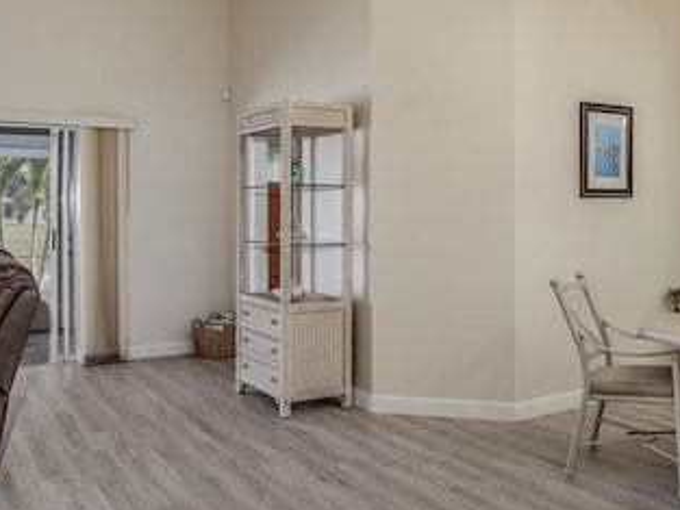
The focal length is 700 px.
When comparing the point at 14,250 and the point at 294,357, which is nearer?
the point at 294,357

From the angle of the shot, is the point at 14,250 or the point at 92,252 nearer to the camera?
the point at 92,252

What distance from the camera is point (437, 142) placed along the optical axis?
4318 millimetres

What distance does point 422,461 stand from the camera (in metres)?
3.67

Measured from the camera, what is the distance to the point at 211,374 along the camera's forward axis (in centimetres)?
567

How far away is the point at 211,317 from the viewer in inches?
252

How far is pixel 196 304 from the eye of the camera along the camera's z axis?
653cm

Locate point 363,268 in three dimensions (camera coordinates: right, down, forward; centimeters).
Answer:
(16, 8, 455)

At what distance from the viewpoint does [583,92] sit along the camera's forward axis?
4.52 meters

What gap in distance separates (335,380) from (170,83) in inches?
129

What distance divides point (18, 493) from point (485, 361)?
2608 mm

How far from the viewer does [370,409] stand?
451cm

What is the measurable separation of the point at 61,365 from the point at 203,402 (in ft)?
6.01

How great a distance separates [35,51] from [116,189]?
4.26 feet

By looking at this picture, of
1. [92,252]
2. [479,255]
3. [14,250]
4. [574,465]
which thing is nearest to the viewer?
[574,465]

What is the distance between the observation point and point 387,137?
4.37 m

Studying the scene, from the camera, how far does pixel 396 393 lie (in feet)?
14.7

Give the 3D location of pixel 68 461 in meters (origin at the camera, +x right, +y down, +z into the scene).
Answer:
(-1.40, 1.06, 3.76)

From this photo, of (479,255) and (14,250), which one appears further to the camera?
(14,250)

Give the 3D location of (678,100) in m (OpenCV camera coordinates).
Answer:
(2.50, -1.14, 5.03)

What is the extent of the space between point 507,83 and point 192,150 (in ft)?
10.6

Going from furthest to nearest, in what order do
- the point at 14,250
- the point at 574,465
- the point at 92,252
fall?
the point at 14,250 → the point at 92,252 → the point at 574,465

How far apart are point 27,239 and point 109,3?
3.32 m
